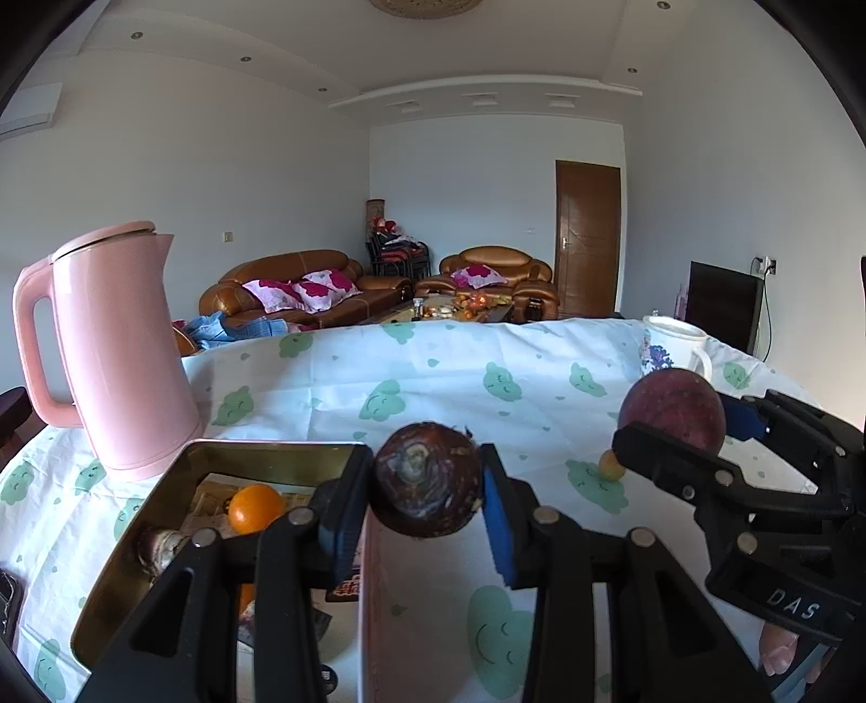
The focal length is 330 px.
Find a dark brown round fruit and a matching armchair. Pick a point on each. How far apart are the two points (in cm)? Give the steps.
Dark brown round fruit: pixel (425, 486), depth ≈ 9.7 cm
Matching armchair: pixel (530, 289), depth ≈ 325.3 cm
Offset in the image plane ≈ 142.0 cm
Depth offset = 325.3 − 9.7 = 315.6 cm
Total distance = √(offset in the image plane² + depth offset²) = √(142.0² + 315.6²) = 346.1 cm
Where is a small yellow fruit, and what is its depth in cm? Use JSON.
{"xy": [605, 467], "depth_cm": 23.1}
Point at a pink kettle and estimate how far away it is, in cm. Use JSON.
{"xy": [145, 420], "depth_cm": 22.0}
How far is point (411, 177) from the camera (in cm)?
405.6
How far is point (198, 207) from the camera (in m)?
1.977
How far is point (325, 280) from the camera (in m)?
2.875
